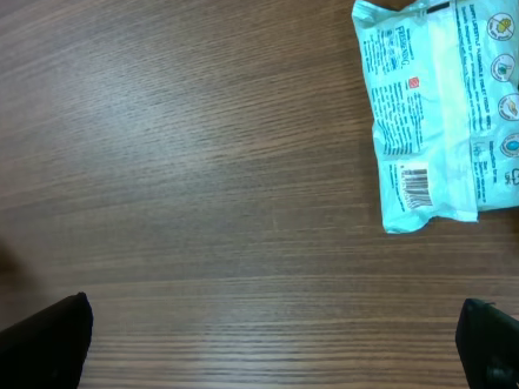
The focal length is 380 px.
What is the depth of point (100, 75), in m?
0.287
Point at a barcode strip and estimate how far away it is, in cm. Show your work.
Position in the image: (414, 182)
Opposite edges: (412, 169), (418, 207)
Size in the image = √((418 - 412)² + (207 - 169)²) = 38 px
Actual size ≈ 2.2 cm
Depth = focal length · actual size / size in the image = 380 · 2.2 / 38 = 22.0 cm
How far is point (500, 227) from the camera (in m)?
0.220
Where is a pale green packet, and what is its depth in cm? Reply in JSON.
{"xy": [457, 159], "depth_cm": 19.1}
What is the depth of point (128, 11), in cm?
27.2
